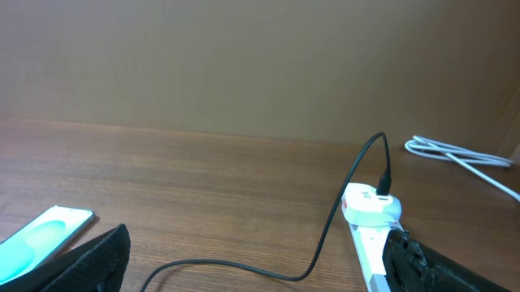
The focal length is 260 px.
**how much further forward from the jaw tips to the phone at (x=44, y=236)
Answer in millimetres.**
170 mm.

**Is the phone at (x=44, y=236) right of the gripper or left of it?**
Left.

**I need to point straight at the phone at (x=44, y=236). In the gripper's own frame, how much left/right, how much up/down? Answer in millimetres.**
Left 261 mm, down 163 mm.

